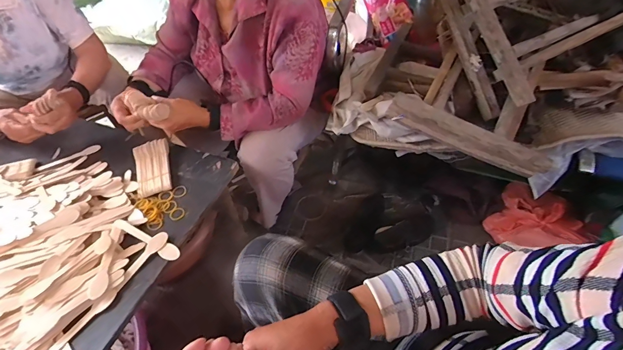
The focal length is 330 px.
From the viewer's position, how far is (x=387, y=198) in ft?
3.856

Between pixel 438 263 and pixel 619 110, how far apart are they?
65.2 cm

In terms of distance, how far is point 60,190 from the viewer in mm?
724

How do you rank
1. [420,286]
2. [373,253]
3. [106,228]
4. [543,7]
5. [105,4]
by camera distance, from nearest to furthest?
1. [420,286]
2. [106,228]
3. [543,7]
4. [373,253]
5. [105,4]

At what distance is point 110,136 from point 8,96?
47.3 cm

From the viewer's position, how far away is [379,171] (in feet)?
3.938

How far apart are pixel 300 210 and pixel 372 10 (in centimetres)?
68.9

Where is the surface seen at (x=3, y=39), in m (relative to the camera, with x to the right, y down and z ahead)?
(-0.820, -0.362, 0.887)

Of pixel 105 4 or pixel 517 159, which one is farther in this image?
pixel 105 4

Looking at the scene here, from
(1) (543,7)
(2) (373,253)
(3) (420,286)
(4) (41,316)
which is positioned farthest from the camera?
(2) (373,253)

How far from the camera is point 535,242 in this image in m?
0.966

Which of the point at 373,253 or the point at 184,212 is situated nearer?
the point at 184,212

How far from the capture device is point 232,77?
34.04 inches

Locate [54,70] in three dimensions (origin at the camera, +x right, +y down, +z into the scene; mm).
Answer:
(-801, -327, 1036)

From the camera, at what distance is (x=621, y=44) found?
2.336 feet

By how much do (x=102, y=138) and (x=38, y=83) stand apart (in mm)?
388

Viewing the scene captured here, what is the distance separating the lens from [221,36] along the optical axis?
814 millimetres

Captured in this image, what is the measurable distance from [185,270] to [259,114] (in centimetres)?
59.9

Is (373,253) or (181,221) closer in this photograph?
(181,221)

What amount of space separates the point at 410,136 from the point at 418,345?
44.4 centimetres

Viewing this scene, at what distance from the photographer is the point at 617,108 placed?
711 mm

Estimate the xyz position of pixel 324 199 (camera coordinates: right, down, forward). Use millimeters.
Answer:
(48, 90, 1244)

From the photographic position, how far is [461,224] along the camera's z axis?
3.577 feet
